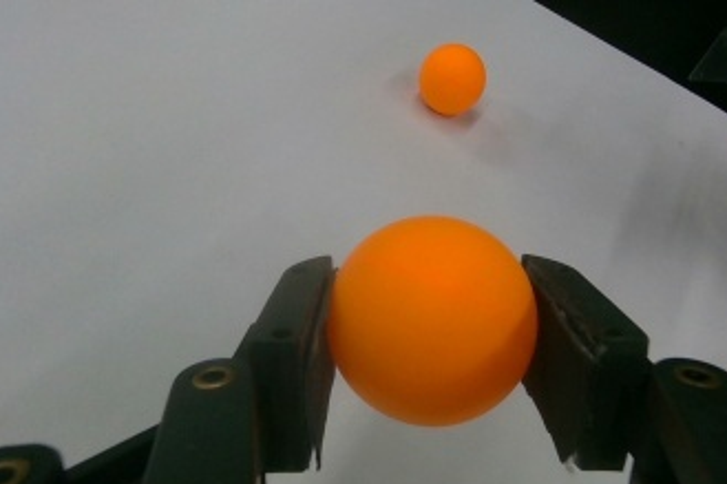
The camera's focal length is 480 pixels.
What's the actual width across the orange ball seen at 434,301? No need to be exact.
The orange ball seen at 434,301 measures 3 cm across.
From where this photo was taken, how far away is the orange ball seen at 434,301? No need to be exact.
The range from the camera to the orange ball seen at 434,301 is 7 cm.
